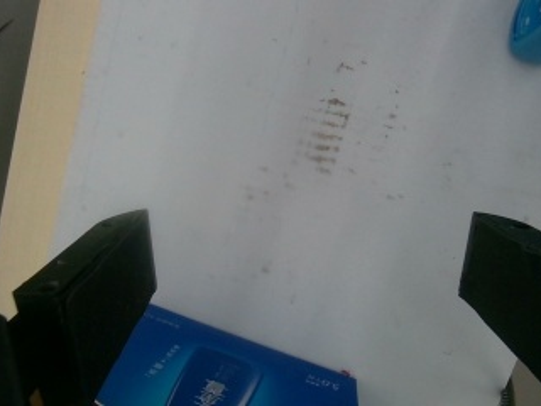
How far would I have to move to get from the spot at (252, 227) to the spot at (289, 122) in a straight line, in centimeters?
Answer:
11.1 centimeters
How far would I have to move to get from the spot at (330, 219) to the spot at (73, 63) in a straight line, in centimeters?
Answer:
32.5 centimeters
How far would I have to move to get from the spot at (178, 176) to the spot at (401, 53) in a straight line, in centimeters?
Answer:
24.8 centimeters
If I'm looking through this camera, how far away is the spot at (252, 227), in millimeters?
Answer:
376 millimeters
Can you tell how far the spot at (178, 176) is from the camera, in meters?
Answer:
0.384 meters
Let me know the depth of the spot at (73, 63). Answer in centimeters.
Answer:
40.0 centimeters
